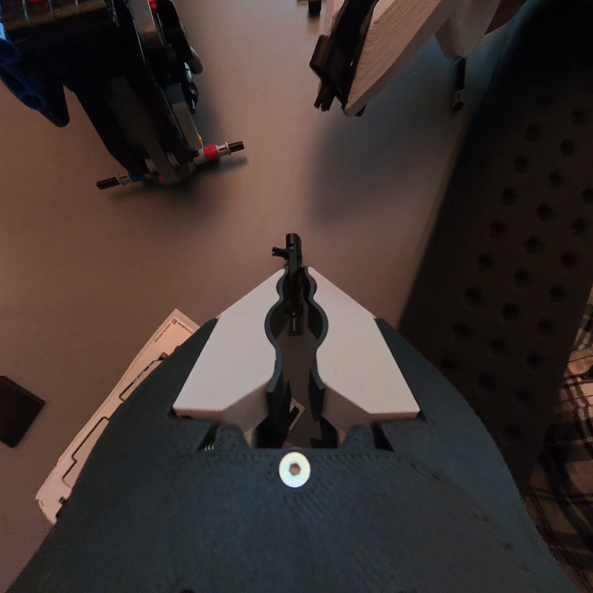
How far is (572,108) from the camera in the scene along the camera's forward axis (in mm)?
153

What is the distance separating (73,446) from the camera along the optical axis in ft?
0.513

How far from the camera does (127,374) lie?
0.161 m

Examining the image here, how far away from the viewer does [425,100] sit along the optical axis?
0.174 metres

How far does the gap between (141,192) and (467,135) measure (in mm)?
226

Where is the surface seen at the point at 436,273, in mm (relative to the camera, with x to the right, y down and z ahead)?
(85, -14, 152)

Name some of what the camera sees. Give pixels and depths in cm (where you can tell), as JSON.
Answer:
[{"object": "grey table", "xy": [256, 199], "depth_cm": 16.9}, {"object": "model truck", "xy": [153, 105], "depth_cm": 11.3}, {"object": "sticker sheet", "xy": [113, 403]}]

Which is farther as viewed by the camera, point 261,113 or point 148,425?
point 261,113

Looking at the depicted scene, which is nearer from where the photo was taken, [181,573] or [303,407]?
[181,573]

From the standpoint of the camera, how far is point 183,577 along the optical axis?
3.7cm

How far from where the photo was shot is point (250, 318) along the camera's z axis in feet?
0.312

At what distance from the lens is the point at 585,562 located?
17.2 centimetres

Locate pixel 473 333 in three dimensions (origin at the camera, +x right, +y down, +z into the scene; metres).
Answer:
(0.103, 0.022, 0.145)

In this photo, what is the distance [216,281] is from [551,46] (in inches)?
10.15

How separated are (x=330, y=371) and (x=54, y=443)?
0.643 ft

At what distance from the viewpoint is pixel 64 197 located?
0.166 meters

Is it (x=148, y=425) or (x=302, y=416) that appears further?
(x=302, y=416)

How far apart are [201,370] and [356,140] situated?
176 millimetres
